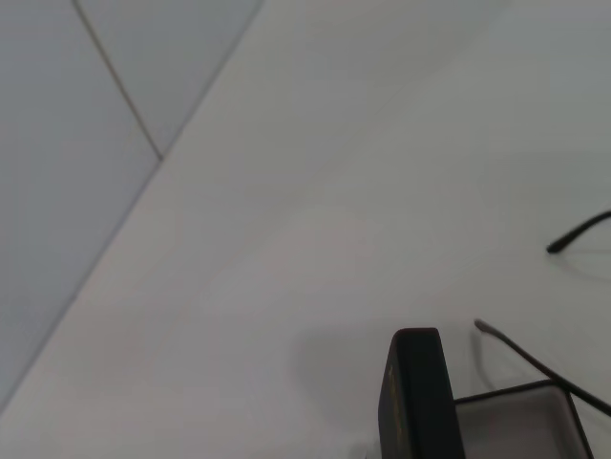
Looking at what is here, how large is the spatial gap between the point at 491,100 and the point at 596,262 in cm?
16.7

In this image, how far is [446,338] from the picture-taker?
1.043ft

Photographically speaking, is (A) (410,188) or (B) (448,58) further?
(B) (448,58)

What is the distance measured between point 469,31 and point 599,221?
0.244 metres

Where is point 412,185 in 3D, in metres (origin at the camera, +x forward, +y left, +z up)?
(0.404, -0.079, 0.033)

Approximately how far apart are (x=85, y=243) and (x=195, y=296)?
91mm

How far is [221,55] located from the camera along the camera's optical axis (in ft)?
1.821

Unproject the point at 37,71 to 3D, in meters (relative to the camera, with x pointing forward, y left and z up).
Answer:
(0.356, 0.158, 0.097)

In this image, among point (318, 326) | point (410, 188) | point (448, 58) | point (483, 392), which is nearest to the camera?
point (483, 392)

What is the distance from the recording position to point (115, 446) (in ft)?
1.066

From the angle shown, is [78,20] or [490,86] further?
[490,86]

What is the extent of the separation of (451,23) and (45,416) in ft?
1.491

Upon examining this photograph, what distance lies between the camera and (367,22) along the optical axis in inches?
22.49

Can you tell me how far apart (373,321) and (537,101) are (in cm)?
21.9

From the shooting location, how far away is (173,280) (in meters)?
0.399

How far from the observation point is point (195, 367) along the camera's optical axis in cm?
34.7

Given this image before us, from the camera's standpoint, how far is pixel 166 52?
0.475 m

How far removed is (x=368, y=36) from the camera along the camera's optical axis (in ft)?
1.812

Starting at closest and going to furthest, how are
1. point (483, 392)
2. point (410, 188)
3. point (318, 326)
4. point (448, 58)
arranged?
1. point (483, 392)
2. point (318, 326)
3. point (410, 188)
4. point (448, 58)

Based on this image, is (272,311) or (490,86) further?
(490,86)

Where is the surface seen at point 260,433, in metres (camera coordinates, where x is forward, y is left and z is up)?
(0.308, 0.020, -0.106)

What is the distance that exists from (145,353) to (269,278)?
0.294ft

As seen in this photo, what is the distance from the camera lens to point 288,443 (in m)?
0.300
